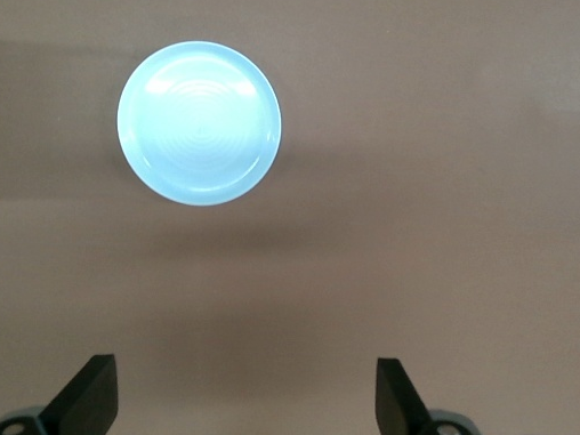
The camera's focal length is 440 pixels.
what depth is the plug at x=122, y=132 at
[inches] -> no plug in view
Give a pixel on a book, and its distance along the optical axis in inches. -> not in this picture
How far from the camera would you say point x=186, y=240 is (inches)? -> 21.8 inches
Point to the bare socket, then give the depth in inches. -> bare socket not visible
Work out how far the pale blue plate at x=200, y=122 is from the camera's viewpoint. [inches] -> 20.3 inches
